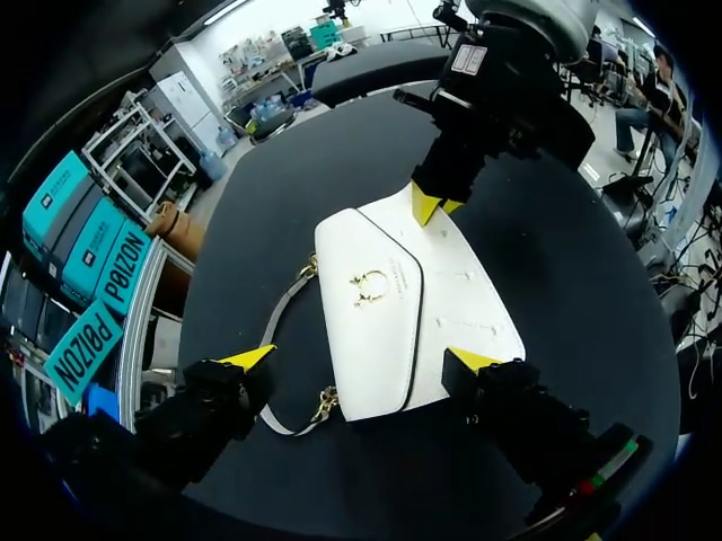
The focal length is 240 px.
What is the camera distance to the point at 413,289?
0.175 meters

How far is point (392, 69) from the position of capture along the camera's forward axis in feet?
2.446

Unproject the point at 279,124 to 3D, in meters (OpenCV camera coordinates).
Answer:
(-0.536, -0.948, 1.304)

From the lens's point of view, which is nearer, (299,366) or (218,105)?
(299,366)

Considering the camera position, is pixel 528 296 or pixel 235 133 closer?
pixel 528 296

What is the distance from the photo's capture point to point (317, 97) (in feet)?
2.759

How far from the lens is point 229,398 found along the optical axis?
6.1 cm

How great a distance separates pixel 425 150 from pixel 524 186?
164 mm

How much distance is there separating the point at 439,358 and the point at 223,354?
0.901ft

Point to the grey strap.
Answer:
(275, 317)

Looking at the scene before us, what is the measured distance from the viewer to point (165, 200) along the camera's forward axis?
8.628 feet

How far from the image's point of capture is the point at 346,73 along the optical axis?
844mm

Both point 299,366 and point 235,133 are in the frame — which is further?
point 235,133

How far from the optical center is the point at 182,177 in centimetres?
278.8

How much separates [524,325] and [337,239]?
0.639ft

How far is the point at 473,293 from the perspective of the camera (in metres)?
0.158

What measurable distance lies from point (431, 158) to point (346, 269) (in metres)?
0.118

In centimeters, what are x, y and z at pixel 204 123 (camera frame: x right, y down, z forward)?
(-283.4, -263.9, 305.6)
